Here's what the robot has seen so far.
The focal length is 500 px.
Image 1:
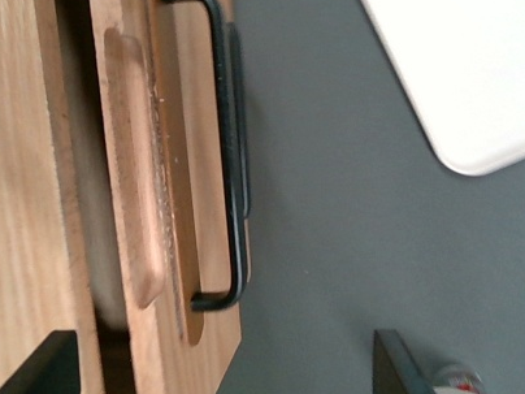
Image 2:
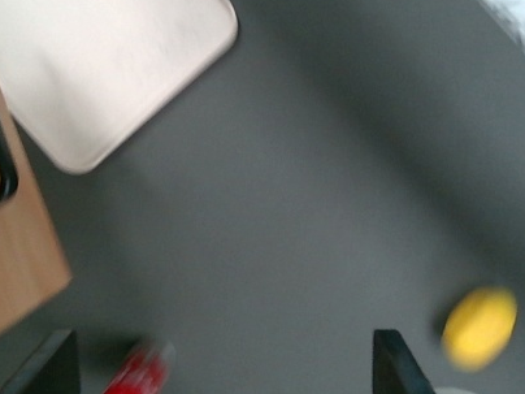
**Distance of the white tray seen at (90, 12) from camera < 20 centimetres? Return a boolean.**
False

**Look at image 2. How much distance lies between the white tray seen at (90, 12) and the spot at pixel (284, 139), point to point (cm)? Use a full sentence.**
Between the white tray seen at (90, 12) and the spot at pixel (284, 139), the distance is 27.1 centimetres.

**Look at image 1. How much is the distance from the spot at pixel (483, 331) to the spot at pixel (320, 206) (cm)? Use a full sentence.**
The 3D distance between the spot at pixel (483, 331) and the spot at pixel (320, 206) comes to 21.3 centimetres.

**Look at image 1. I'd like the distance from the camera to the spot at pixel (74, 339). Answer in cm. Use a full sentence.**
Looking through the camera, the spot at pixel (74, 339) is about 14.0 centimetres away.

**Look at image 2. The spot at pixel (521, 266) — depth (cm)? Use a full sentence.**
From where the picture was taken, the spot at pixel (521, 266) is about 59.7 centimetres away.

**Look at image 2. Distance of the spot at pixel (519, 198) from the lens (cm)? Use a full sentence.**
The spot at pixel (519, 198) is at a depth of 58.9 centimetres.

